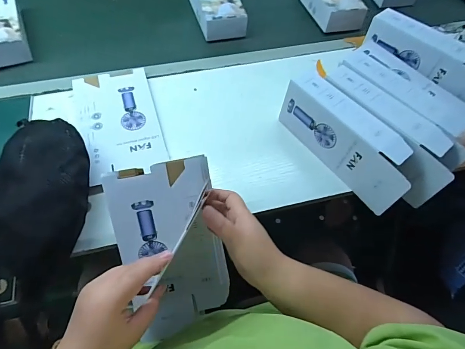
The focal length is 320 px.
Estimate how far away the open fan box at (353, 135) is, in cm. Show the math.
Edge pixels: (290, 80), (406, 193)
Actual size ~ 27.5 cm
Size in the image = sqrt((406 - 290)**2 + (193 - 80)**2) = 162 px
Distance = focal length * actual size / size in the image = 320 * 27.5 / 162 = 54.3 cm
